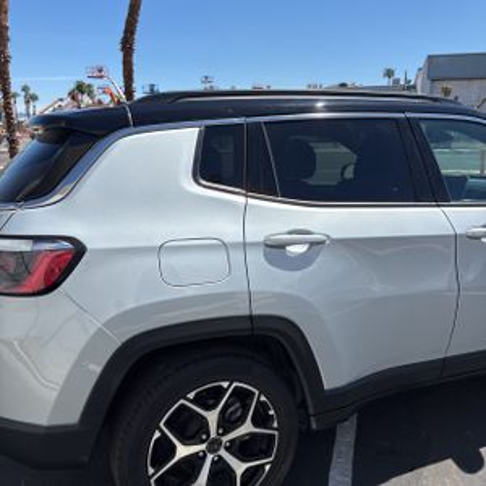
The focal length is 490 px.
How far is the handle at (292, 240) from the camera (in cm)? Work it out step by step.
Opposite edges: (263, 241), (328, 236)
Real span ≈ 22.4 cm
Apparent span = √((328 - 263)² + (241 - 236)²) = 65 px
Depth = focal length × real span / apparent span = 490 × 22.4 / 65 = 168.9 cm
